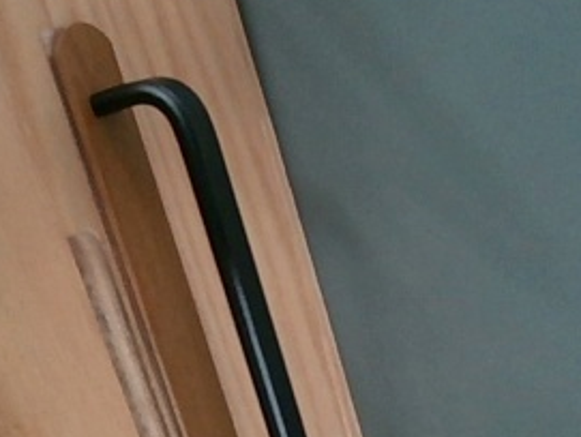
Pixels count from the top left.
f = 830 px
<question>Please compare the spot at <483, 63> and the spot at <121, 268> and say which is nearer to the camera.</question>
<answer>the spot at <121, 268></answer>
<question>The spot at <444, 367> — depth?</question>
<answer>14.7 inches</answer>
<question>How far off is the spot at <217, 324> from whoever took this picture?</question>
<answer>11.2 inches</answer>
